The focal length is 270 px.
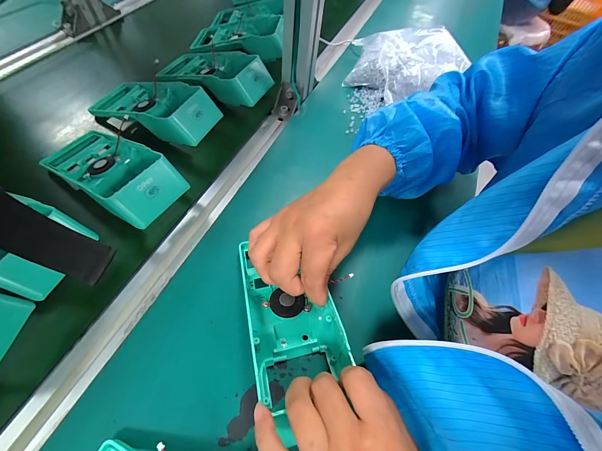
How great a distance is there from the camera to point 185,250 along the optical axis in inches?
12.00

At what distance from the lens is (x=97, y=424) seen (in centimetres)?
22.2

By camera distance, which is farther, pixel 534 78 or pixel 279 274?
pixel 534 78

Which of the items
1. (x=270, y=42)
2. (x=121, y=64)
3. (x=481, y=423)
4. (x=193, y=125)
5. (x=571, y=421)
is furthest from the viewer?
(x=121, y=64)

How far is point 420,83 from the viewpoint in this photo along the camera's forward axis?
1.483ft

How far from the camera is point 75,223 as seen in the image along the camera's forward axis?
10.82 inches

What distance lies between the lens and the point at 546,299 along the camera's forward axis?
187 millimetres

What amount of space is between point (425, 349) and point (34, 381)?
336mm

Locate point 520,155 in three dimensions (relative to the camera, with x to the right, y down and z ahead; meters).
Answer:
(0.205, -0.066, 0.250)

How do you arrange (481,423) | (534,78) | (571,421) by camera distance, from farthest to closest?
(534,78) → (481,423) → (571,421)

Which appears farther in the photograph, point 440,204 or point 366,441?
point 440,204

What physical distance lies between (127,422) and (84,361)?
70mm

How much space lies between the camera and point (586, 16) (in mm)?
1520

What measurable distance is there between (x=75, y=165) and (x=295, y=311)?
327 millimetres

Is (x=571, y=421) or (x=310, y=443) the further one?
(x=310, y=443)

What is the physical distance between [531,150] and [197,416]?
0.376 m

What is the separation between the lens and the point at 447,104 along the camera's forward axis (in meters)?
0.285

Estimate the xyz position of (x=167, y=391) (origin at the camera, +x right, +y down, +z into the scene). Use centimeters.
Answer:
(-11.9, 14.7, 23.7)

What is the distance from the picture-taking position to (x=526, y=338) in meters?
0.185

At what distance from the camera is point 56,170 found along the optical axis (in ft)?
1.069

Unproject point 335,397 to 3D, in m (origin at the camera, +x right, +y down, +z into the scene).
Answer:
(0.024, 0.119, 0.184)

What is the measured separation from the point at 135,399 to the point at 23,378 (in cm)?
10.9

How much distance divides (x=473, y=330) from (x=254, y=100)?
1.330 feet
